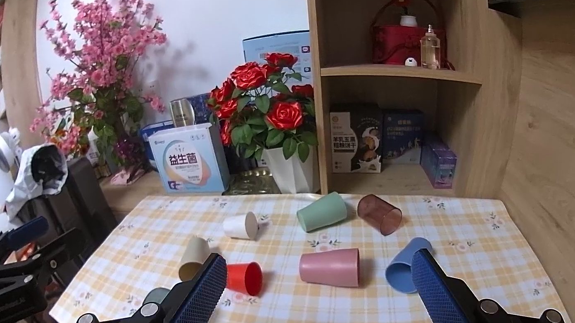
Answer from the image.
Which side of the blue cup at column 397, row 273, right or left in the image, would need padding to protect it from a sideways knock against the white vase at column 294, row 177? left
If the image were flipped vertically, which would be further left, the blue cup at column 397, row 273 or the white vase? the white vase
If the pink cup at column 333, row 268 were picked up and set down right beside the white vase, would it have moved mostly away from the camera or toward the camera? away from the camera
